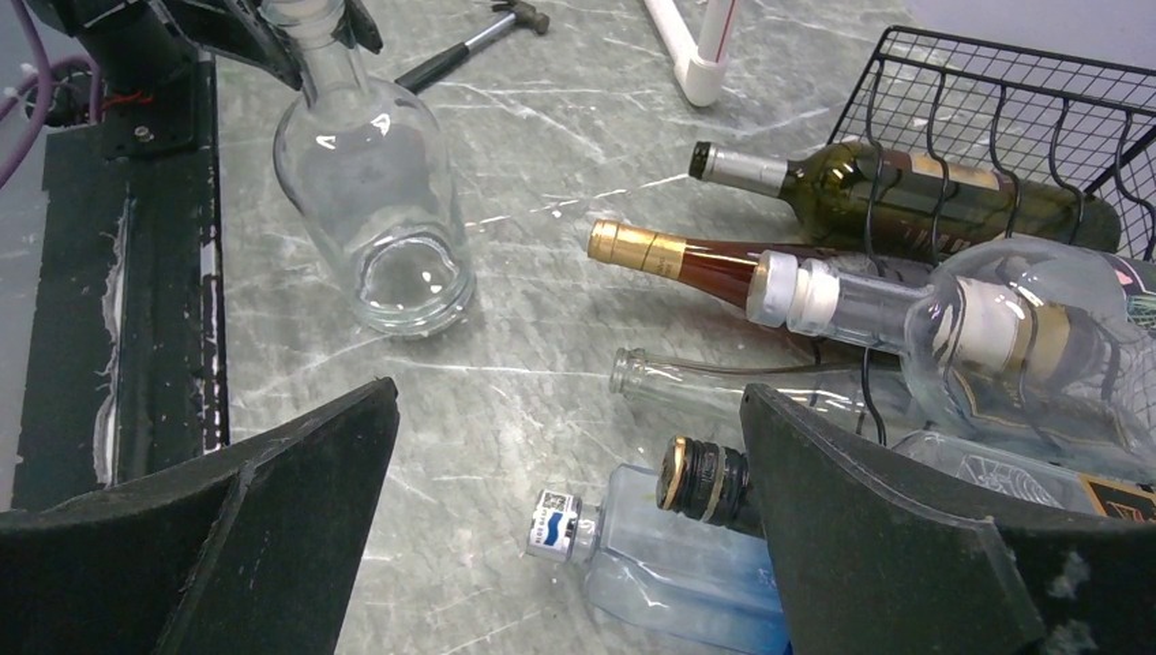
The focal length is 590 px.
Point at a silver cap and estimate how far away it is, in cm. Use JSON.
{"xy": [559, 505], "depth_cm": 29.7}
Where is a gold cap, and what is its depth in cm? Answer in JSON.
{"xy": [627, 246], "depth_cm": 38.9}
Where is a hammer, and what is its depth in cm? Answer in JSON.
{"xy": [464, 51], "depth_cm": 55.8}
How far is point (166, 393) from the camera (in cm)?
38.9
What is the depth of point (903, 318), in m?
0.249
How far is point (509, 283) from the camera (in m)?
0.443
